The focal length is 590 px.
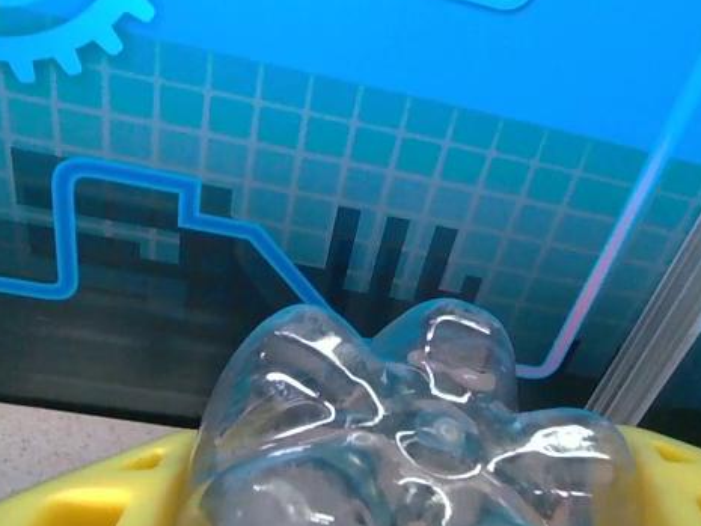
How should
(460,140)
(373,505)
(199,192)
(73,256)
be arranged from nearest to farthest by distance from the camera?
(373,505) < (460,140) < (199,192) < (73,256)

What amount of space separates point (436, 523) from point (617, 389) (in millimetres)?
578

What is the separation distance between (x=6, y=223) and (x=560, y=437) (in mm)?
547

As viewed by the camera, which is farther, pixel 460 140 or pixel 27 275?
pixel 27 275

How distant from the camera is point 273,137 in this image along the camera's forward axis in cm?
46.9

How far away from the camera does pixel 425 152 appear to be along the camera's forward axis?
0.469 m

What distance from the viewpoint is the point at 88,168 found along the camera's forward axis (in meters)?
0.490

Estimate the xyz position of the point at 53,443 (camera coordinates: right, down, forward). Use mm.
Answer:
(-290, 177, 604)

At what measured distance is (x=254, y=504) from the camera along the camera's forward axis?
0.069 m

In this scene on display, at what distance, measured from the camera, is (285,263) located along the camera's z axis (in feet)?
1.750

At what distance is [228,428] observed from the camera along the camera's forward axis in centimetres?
8.5

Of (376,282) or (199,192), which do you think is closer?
(199,192)

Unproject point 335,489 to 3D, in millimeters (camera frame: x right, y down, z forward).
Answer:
(-2, 27, 71)

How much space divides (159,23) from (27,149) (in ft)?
0.508

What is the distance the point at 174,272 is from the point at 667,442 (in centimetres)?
50.5

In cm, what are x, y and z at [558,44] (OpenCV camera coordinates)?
(15.2, -16.0, 41.5)

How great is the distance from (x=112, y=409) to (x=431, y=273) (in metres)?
0.370

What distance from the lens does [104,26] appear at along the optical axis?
429 millimetres

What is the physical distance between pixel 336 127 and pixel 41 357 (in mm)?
381

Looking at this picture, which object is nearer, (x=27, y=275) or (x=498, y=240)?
(x=498, y=240)

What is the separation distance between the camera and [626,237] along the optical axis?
0.502 m

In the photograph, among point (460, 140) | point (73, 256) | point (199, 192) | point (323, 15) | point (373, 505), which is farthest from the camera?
point (73, 256)

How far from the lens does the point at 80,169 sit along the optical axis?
0.491 m
